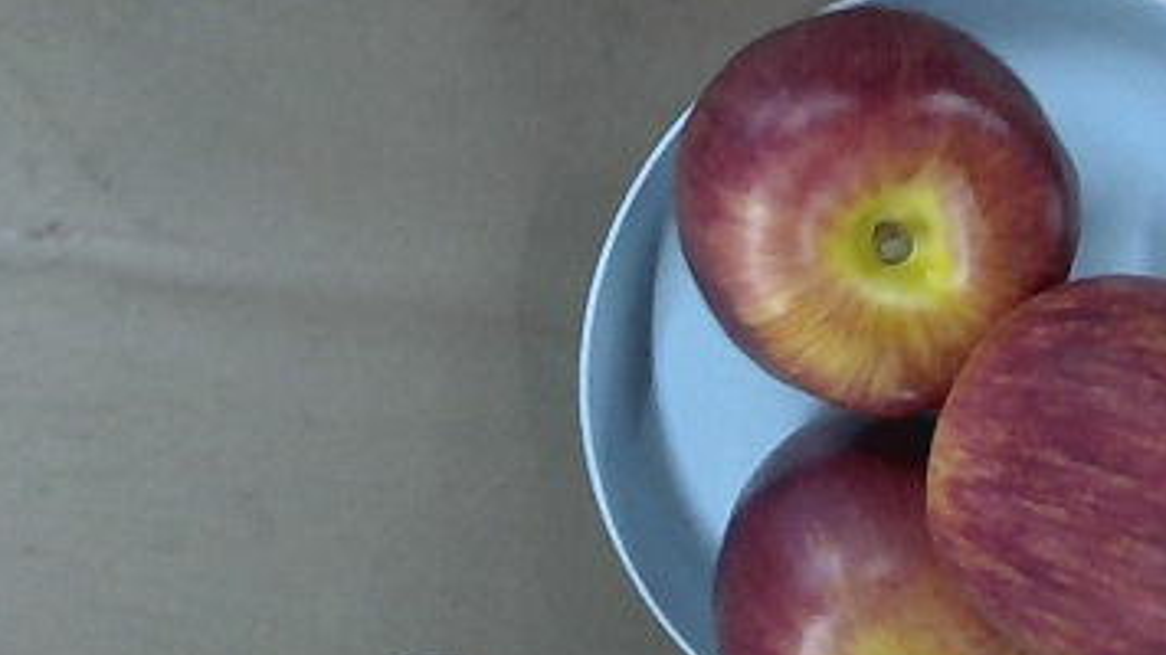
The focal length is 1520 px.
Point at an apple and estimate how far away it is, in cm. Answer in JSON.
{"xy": [879, 188], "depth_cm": 26.9}
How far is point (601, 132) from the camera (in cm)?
33.7
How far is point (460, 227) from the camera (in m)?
0.340
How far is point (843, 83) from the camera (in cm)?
27.3
